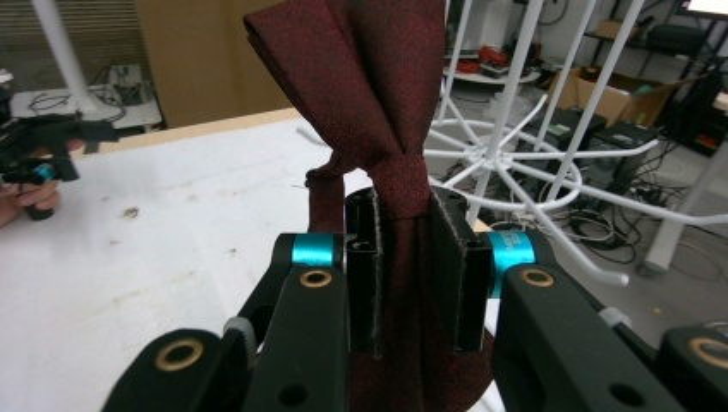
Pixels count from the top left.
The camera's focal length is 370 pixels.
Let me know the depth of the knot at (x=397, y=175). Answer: 9.9 cm.
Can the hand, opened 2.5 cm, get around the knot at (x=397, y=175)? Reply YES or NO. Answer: YES.
